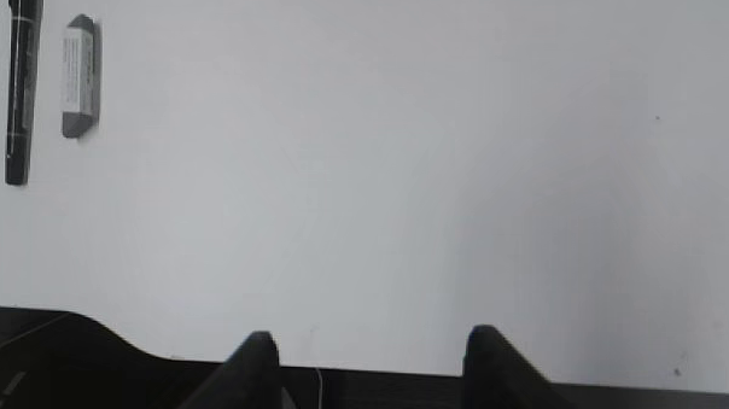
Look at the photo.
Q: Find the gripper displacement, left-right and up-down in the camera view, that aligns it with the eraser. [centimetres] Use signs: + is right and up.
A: [-15.1, 2.8]
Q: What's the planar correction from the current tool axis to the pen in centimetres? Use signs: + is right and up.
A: [-18.5, 2.4]
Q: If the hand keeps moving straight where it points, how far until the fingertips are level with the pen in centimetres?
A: 23.2
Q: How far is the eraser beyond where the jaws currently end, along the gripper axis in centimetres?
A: 22.6
